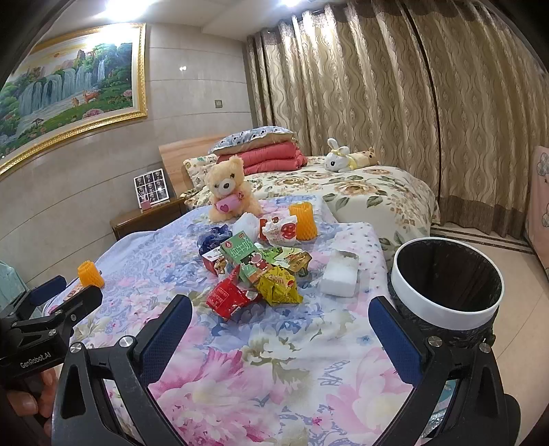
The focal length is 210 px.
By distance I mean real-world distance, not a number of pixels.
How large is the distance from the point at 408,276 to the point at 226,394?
0.34m

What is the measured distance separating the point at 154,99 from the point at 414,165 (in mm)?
2251

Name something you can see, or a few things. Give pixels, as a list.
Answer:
- round white bin [446, 302]

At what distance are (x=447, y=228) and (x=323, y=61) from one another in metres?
1.85

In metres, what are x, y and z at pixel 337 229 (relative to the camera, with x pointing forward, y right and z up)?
(0.499, 0.142, 0.016)

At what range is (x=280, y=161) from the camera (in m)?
1.29

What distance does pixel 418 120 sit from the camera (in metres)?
1.24

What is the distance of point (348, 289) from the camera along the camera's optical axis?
0.28 metres

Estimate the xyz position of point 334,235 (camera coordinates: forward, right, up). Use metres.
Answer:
(0.470, 0.127, 0.000)

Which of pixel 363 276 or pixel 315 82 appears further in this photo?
pixel 315 82

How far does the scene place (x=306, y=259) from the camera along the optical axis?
343mm

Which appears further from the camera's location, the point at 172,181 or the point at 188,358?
the point at 172,181

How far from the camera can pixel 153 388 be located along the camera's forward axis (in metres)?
0.17

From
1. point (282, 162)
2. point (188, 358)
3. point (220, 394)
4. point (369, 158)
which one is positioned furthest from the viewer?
point (282, 162)

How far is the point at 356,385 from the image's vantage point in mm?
160

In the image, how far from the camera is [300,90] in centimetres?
170.8

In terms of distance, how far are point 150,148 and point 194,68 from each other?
3.189 ft

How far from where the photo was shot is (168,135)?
1.49 metres
